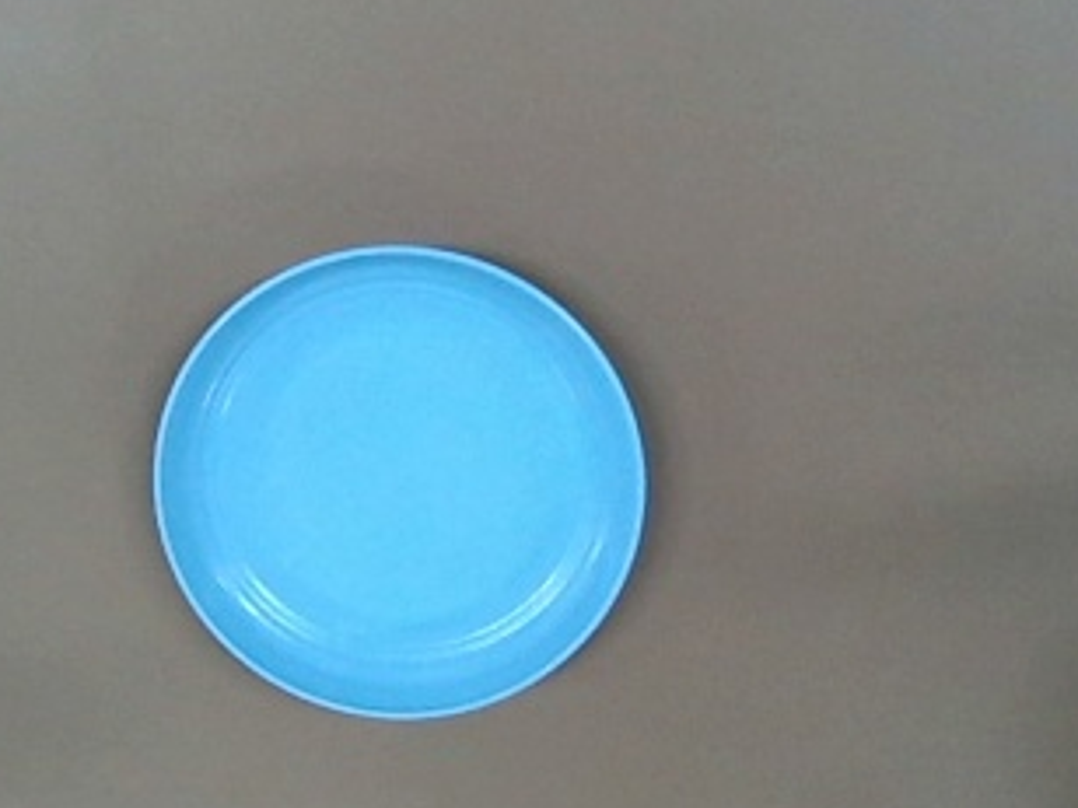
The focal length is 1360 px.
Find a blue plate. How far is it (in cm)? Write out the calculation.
Pixel: (397, 480)
Edges: (155, 482), (645, 482)
Apparent span = 645 − 155 = 490 px
True span ≈ 20.0 cm
Depth = focal length × true span ÷ apparent span = 1360 × 20.0 ÷ 490 = 55.5 cm
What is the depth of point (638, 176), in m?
0.542
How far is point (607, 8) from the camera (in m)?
0.529
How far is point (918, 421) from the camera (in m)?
0.560
